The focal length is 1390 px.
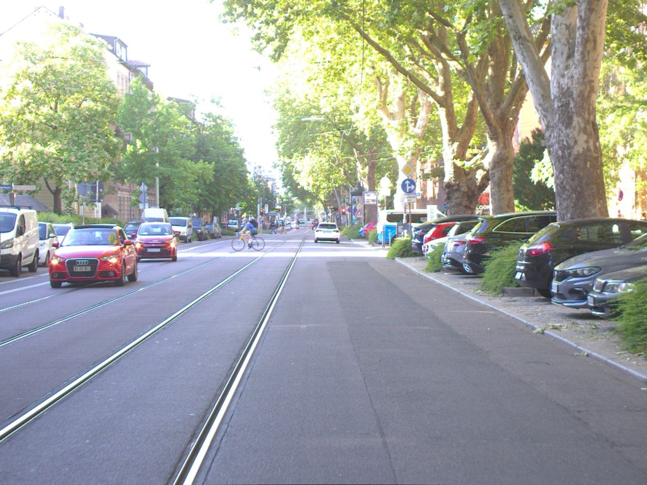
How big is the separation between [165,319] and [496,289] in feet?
34.6

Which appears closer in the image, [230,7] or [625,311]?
[625,311]

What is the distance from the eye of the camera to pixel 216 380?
12958 millimetres

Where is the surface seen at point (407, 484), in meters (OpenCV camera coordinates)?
(0.48, 1.38, 7.96)

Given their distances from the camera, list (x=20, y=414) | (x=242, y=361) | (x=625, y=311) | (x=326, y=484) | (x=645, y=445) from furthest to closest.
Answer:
(x=625, y=311), (x=242, y=361), (x=20, y=414), (x=645, y=445), (x=326, y=484)

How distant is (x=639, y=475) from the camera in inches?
334

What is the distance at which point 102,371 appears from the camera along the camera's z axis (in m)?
13.9

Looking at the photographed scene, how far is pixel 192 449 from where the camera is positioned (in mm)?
9159

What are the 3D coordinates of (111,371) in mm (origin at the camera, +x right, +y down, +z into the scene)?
(-2151, 1301, 14073)

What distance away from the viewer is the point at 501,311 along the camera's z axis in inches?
935

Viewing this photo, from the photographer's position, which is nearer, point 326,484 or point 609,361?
point 326,484

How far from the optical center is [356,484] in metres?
7.93

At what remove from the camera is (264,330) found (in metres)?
19.0

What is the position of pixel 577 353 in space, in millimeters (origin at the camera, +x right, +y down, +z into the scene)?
(3018, 1306, 16498)

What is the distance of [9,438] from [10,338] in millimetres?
8244

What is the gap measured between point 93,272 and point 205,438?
2258 centimetres

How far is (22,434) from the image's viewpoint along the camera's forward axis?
10069 mm

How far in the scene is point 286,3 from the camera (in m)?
41.5

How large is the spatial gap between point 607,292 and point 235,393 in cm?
741

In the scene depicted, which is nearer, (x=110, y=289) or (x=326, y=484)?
(x=326, y=484)

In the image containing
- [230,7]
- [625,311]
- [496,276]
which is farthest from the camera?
[230,7]

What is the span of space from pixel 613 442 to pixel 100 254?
923 inches

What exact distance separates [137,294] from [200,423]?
18112mm
